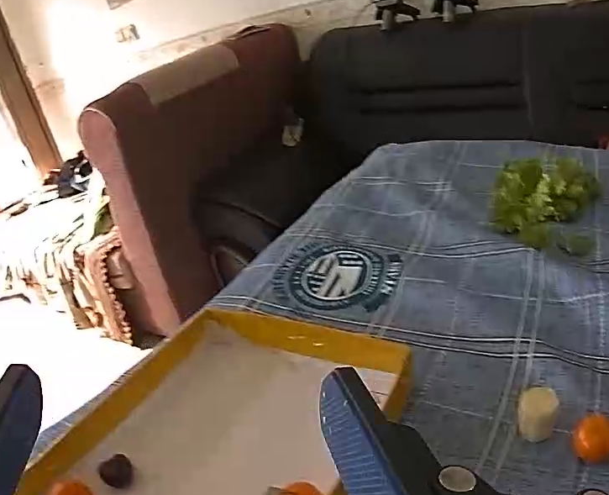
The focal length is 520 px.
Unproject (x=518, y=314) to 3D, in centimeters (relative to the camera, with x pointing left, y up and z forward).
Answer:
(-21.6, -6.5, 48.0)

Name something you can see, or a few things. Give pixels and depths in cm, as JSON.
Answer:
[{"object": "yellow-rimmed white tray", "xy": [304, 339], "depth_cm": 49.1}]

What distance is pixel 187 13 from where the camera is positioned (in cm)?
225.5

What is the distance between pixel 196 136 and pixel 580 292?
1362 mm

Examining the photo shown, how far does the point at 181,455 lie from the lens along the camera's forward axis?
1.344 feet

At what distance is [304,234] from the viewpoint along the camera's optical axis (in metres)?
0.71

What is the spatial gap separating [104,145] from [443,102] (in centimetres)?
107.9

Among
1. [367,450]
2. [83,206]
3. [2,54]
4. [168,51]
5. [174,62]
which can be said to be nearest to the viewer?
[367,450]

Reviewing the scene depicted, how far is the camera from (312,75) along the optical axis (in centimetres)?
184.0

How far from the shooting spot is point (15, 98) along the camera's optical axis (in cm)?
298.0

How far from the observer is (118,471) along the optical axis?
1.237ft

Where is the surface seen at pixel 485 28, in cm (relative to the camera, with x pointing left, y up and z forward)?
(-61.5, 67.8, 149.0)

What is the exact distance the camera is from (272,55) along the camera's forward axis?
1.89 m

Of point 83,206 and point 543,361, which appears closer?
point 543,361

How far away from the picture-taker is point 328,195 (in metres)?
0.79

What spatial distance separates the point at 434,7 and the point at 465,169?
112.4 centimetres

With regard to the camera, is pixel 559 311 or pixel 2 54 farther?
pixel 2 54

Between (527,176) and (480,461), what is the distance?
1.393ft
